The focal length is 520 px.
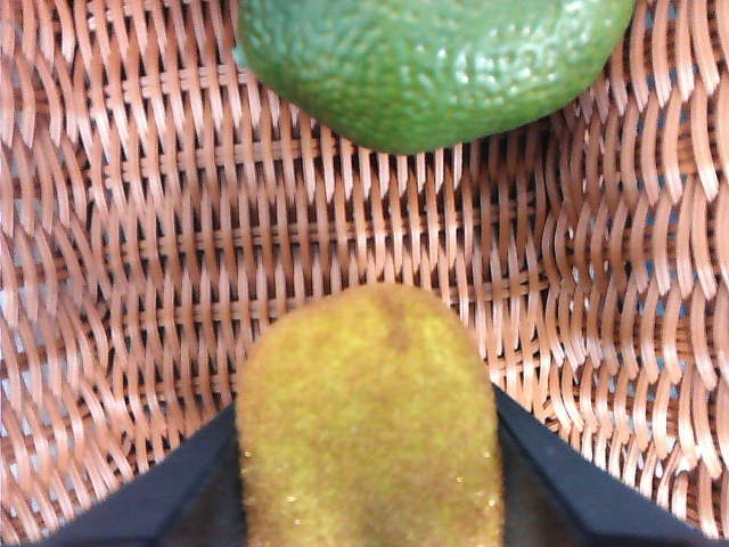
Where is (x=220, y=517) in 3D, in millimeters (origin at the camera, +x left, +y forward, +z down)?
(28, 94, 44)

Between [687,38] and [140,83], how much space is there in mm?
136

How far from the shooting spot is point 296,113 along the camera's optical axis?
0.150 m

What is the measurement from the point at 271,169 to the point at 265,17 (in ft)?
0.159

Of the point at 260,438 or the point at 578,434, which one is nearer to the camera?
the point at 260,438

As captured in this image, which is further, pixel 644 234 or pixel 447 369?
pixel 644 234

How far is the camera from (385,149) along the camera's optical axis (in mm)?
123

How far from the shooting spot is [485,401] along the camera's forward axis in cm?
9.3

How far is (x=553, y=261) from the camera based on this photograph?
5.81 inches

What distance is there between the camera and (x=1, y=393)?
0.127m

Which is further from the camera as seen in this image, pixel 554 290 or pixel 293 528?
pixel 554 290

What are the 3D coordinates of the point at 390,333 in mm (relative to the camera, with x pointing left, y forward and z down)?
(-3, 92, 11)

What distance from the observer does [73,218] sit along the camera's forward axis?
14.3 centimetres

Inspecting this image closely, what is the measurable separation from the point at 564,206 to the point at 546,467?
0.079 metres

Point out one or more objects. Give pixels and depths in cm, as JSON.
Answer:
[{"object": "yellowish fruit", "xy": [365, 422], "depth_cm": 8.6}, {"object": "basket", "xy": [342, 228], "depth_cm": 15.1}, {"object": "green fruit", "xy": [432, 56], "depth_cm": 10.0}]

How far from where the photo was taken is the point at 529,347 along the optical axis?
0.155m

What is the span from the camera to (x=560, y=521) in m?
0.078

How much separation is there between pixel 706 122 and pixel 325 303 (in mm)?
84
